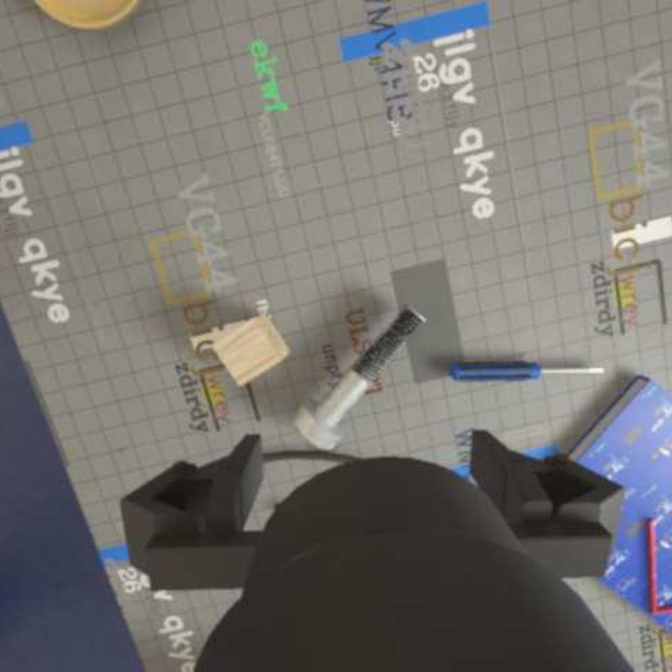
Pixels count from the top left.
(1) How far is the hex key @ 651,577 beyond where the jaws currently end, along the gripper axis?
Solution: The hex key @ 651,577 lies ahead of the gripper tips, along the gripper axis, by 8.8 centimeters.
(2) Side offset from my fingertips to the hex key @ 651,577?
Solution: The horizontal offset in the image from the tool tip to the hex key @ 651,577 is 23.7 centimeters right.
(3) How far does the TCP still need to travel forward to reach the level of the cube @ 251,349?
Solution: The approach-axis offset between the TCP and the cube @ 251,349 is 8.7 centimeters.
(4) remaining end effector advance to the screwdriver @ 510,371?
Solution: The approach-axis offset between the TCP and the screwdriver @ 510,371 is 10.3 centimeters.
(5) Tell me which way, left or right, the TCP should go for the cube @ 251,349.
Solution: Relative to my fingers, the cube @ 251,349 is on my left.
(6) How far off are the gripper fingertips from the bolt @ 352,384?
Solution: The distance separating the bolt @ 352,384 from the fingertips is 8.9 centimeters.
